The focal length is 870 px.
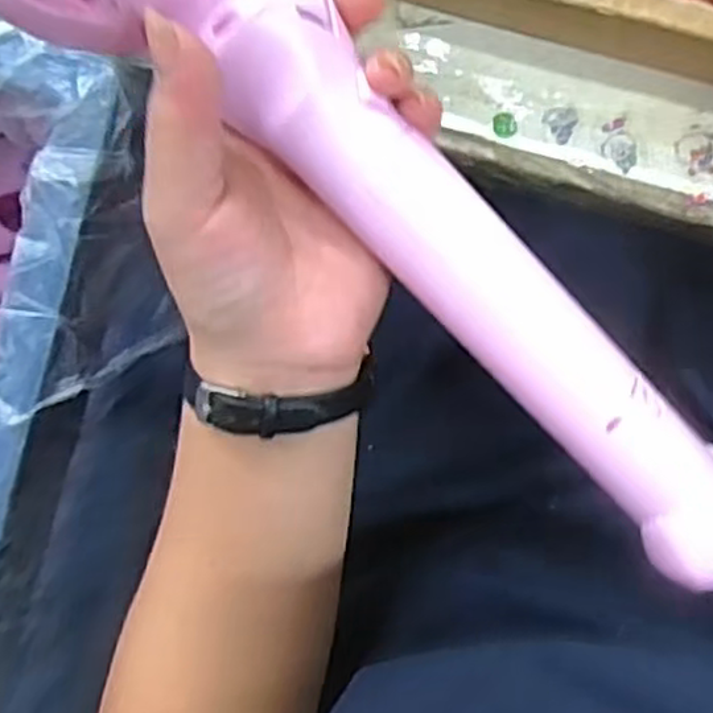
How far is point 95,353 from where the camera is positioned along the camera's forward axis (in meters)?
0.41

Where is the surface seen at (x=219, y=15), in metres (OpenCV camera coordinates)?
(-0.037, -0.093, 0.235)

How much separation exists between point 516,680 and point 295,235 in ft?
0.50

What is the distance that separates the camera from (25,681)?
457mm

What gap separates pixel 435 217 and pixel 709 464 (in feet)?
0.43

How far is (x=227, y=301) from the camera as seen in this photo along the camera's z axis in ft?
0.90

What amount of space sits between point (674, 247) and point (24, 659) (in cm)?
36.5

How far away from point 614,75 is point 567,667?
227mm

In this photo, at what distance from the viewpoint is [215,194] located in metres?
0.26

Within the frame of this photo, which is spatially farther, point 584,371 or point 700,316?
point 700,316

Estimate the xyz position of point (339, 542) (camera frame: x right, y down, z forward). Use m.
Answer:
(-0.004, 0.069, 0.347)

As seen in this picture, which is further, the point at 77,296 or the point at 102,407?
the point at 102,407

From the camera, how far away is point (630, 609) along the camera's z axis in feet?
1.19

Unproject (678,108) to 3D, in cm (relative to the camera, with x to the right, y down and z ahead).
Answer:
(13.3, -10.3, 33.5)

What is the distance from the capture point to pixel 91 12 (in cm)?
23.3

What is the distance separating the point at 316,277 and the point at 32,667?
281 millimetres

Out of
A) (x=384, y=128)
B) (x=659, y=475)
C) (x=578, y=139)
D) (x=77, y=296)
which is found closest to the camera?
(x=384, y=128)

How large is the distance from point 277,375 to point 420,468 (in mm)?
224

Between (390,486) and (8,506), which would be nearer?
(8,506)

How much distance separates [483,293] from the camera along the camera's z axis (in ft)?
0.91

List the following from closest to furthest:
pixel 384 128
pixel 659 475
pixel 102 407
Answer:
1. pixel 384 128
2. pixel 659 475
3. pixel 102 407

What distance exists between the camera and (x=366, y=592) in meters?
0.40

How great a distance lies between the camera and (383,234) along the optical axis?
0.27 meters
